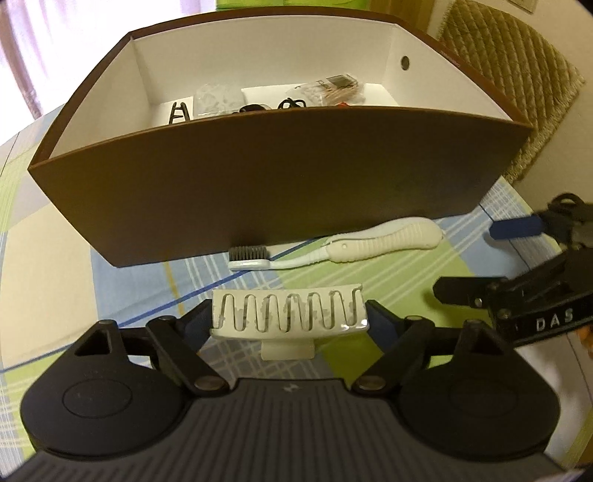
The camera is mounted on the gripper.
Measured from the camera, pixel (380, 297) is 7.6 inches away.
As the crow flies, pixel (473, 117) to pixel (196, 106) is 10.3 inches.
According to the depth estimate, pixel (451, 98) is 9.0 inches from the camera.
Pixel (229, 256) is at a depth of 7.9 inches.
